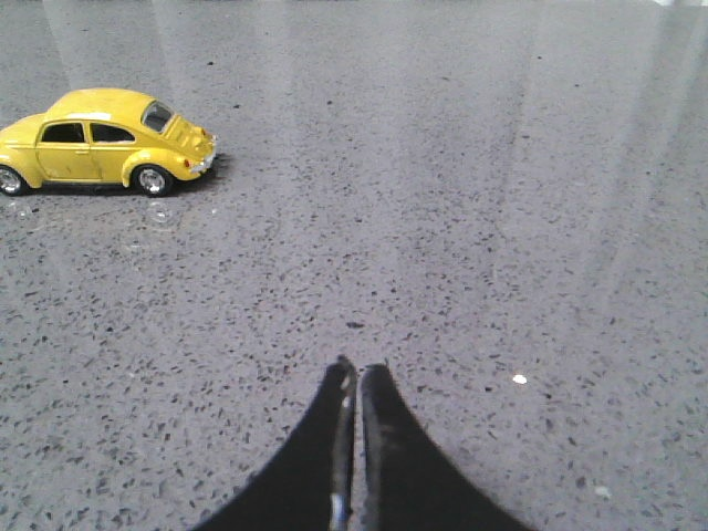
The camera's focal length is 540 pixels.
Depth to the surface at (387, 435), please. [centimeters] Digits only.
8.4
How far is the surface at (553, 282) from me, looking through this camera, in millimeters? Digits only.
207
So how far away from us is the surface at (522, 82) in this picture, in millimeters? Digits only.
378
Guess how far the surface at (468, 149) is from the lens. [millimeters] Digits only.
297
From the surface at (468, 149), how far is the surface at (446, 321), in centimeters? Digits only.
13.6
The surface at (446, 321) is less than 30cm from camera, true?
Yep.
